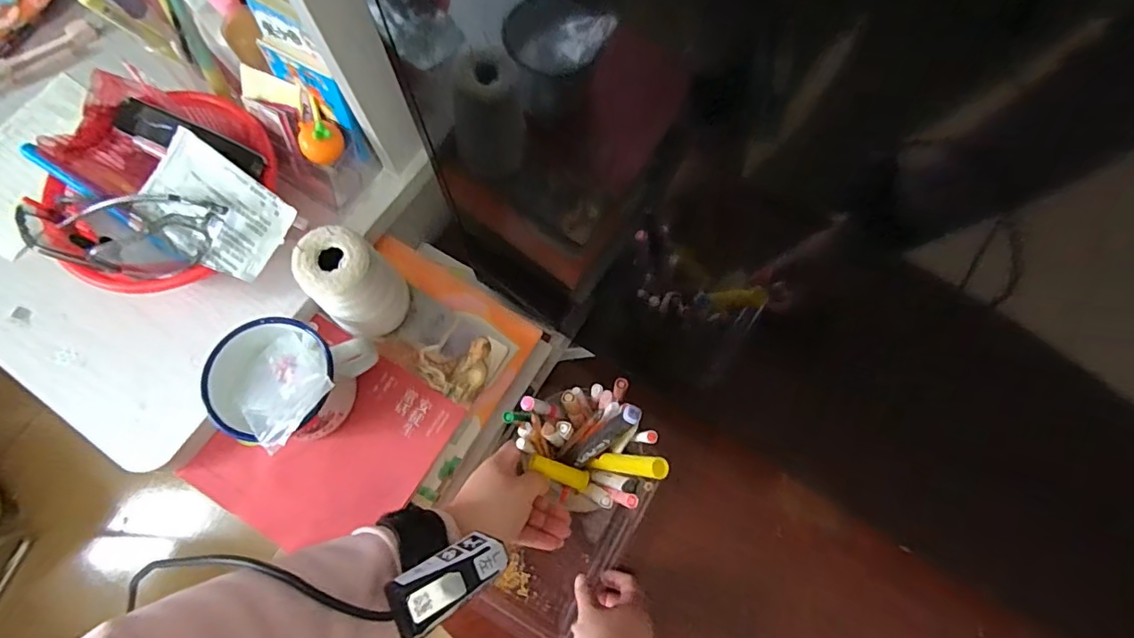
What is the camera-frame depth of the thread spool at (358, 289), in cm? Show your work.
Opposite edges: (304, 235), (397, 328)
True span parallel to the image plane: about 10.2 cm
Span in pixels = sqrt((397 - 304)^2 + (328 - 235)^2) = 132 px
Focal length: about 550 px
Depth = focal length * true span / span in pixels = 550 * 10.2 / 132 = 42.5 cm
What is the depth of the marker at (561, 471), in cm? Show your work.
Opposite edges: (527, 462), (588, 483)
True span parallel to the image plane: about 5.8 cm
Span in pixels = sqrt((588 - 527)^2 + (483 - 462)^2) = 65 px
Depth = focal length * true span / span in pixels = 550 * 5.8 / 65 = 49.1 cm
